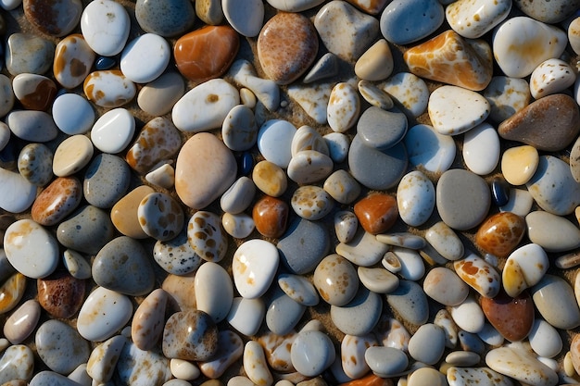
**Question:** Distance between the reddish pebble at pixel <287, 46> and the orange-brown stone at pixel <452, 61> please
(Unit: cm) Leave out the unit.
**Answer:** 9.3

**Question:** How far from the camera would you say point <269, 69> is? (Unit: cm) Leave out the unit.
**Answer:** 49.9

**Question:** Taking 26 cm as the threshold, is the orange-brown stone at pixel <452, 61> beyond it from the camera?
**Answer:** Yes.

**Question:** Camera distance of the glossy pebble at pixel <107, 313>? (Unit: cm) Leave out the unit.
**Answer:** 49.6

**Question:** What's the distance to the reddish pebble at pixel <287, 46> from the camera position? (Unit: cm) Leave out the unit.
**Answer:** 49.3

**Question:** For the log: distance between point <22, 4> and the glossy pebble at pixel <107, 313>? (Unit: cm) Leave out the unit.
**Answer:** 19.0

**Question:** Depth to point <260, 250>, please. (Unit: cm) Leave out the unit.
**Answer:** 49.3

